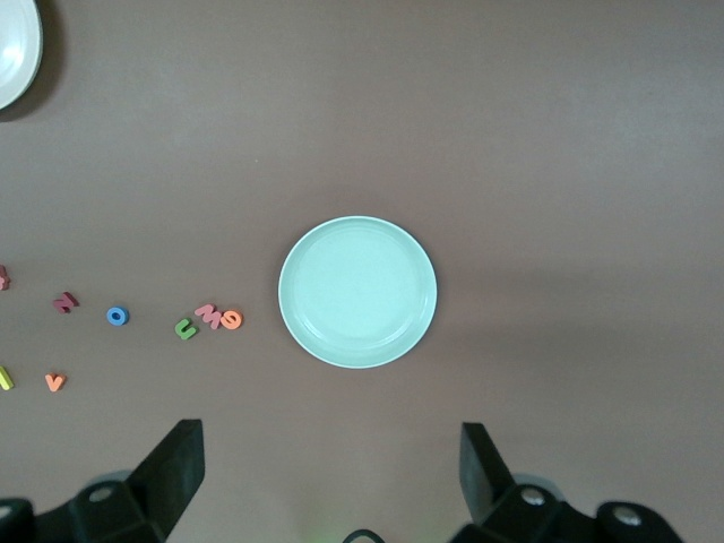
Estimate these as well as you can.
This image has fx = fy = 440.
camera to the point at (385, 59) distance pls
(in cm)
That's 50.7 centimeters.
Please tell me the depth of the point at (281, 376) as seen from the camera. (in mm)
Approximately 603 millimeters.
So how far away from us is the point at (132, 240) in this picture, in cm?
56.0 centimeters from the camera.
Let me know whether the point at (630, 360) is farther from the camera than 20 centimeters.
yes
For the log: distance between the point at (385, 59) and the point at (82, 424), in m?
Around 0.646 meters.
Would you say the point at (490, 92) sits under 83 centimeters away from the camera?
yes
